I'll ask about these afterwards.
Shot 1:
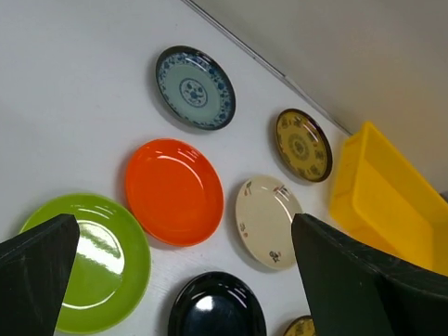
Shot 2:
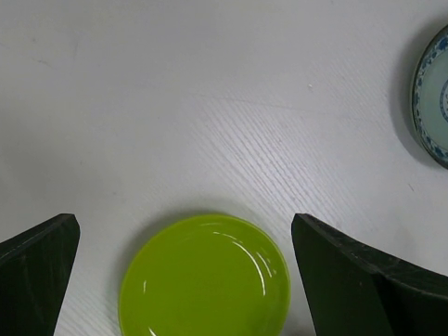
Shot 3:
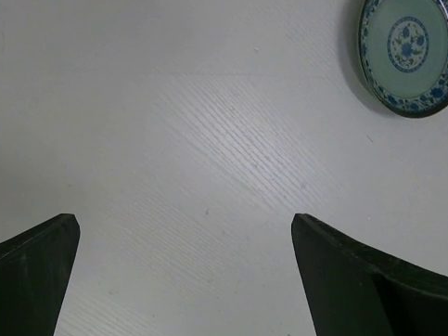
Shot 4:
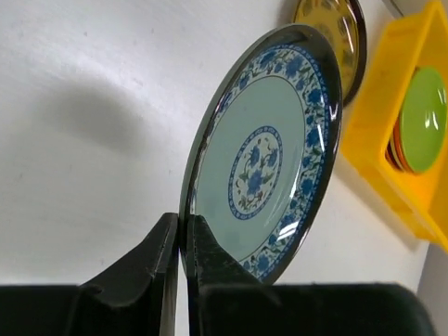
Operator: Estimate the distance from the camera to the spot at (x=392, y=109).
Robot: Roughly 18.0 inches.
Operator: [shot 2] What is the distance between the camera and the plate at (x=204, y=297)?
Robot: Roughly 12.3 inches.
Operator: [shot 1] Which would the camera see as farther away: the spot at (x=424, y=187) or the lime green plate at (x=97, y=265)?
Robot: The spot at (x=424, y=187).
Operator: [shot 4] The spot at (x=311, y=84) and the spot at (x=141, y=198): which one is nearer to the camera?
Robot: The spot at (x=311, y=84).
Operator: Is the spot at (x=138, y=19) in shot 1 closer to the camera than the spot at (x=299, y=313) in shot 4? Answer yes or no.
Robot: No.
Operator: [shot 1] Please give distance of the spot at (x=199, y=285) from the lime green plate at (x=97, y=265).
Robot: Roughly 5.1 inches.
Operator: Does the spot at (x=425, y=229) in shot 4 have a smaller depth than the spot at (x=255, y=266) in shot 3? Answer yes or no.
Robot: No.
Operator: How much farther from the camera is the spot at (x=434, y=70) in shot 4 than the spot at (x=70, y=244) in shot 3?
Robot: 15.6 inches.
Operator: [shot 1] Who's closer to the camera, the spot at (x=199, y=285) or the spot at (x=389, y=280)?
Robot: The spot at (x=389, y=280).
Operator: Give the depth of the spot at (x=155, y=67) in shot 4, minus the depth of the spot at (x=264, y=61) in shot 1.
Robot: -17.7 inches.
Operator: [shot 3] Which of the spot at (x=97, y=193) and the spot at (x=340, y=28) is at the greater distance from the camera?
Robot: The spot at (x=340, y=28).
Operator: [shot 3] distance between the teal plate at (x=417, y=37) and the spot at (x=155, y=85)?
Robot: Roughly 10.8 inches.
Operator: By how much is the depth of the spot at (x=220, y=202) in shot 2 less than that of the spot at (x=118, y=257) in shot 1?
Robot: 3.8 inches.
